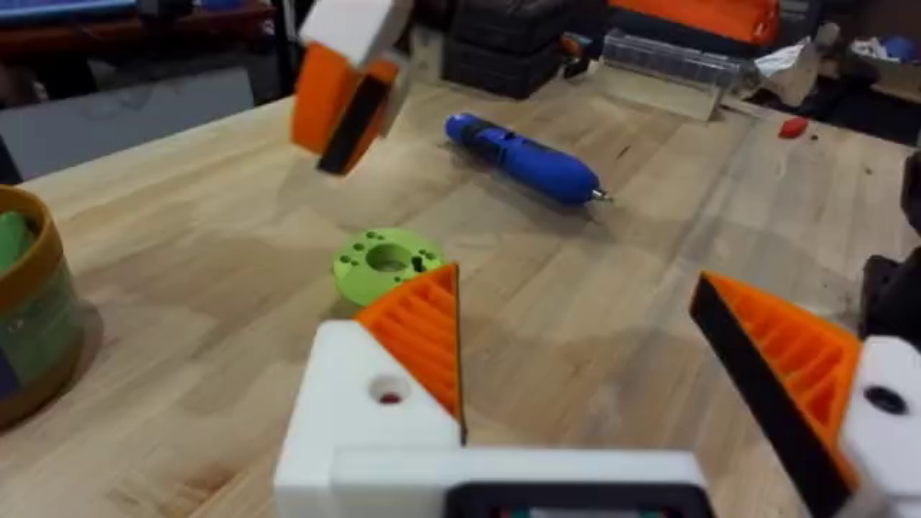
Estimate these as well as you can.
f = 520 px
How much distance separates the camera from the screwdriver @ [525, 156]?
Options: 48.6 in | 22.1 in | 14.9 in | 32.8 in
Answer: 22.1 in
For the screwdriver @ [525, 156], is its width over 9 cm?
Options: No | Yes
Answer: No
